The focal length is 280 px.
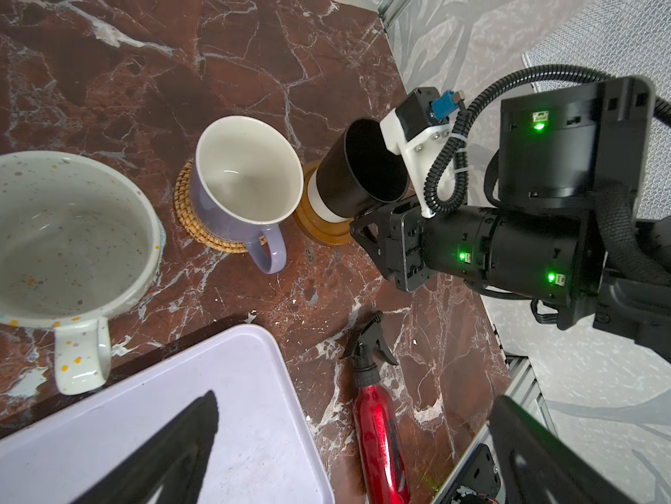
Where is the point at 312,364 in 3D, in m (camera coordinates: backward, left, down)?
(-0.327, 0.025, 0.120)

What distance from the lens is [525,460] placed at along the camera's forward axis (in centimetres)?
7.3

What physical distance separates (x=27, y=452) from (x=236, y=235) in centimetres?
19.4

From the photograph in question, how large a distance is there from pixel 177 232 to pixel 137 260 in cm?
4.2

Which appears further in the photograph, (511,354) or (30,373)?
(511,354)

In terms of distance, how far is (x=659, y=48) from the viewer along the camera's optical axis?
315mm

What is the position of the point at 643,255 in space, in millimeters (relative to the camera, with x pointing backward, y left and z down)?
(-127, -150, 1)

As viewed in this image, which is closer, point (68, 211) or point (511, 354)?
point (68, 211)

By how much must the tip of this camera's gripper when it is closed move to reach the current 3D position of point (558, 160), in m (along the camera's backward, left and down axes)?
(-0.048, -0.113, -0.096)

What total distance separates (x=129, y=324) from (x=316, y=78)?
1.208 ft

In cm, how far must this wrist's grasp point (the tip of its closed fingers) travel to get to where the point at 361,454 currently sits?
27.8

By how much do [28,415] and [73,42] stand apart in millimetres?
292

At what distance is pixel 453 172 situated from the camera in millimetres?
211

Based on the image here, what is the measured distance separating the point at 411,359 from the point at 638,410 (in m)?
0.410

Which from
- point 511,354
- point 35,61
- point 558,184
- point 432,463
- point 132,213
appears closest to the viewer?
point 558,184

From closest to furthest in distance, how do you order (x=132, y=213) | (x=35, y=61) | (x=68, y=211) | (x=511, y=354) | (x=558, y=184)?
(x=558, y=184) → (x=132, y=213) → (x=68, y=211) → (x=35, y=61) → (x=511, y=354)

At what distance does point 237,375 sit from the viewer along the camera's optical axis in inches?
11.09

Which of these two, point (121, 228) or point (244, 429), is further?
point (244, 429)

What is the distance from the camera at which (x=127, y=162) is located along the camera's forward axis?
275 millimetres

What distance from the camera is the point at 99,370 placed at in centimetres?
16.8

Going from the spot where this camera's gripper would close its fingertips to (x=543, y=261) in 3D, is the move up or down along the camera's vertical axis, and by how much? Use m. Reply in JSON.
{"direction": "up", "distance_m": 0.045}

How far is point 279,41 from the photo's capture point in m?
0.395

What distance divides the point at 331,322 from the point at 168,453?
0.279 m

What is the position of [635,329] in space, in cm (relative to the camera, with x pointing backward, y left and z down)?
(-13.1, -15.0, 3.6)

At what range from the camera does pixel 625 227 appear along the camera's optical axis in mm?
130

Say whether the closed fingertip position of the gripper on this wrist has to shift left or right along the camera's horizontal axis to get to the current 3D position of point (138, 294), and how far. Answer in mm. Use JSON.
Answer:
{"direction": "left", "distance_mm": 129}

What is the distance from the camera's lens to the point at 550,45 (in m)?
0.370
